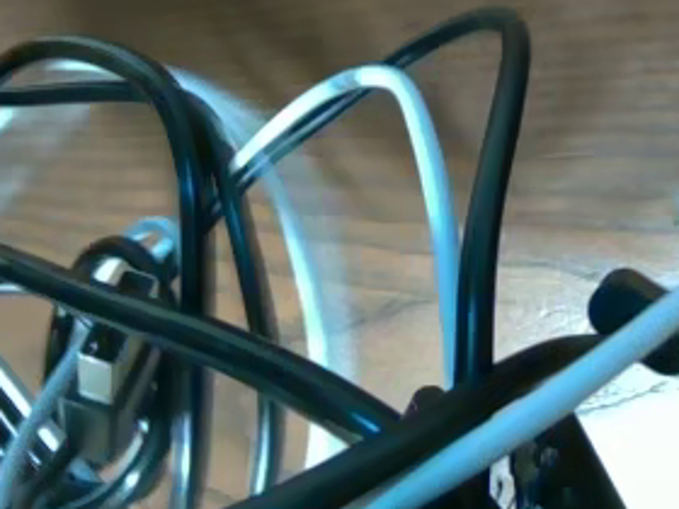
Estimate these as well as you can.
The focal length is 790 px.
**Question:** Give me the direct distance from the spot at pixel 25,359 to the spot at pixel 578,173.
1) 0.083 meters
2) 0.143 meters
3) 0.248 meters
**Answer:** 3) 0.248 meters

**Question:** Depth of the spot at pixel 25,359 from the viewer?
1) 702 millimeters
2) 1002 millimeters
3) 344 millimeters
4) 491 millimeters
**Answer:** 3) 344 millimeters

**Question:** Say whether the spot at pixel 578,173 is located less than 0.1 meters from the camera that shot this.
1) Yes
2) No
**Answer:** 2) No

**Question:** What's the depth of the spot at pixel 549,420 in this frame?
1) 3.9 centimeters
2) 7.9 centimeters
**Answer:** 2) 7.9 centimeters

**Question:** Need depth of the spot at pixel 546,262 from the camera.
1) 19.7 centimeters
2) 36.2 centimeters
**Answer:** 1) 19.7 centimeters

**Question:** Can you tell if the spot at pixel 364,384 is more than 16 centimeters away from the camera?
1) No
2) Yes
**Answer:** 2) Yes

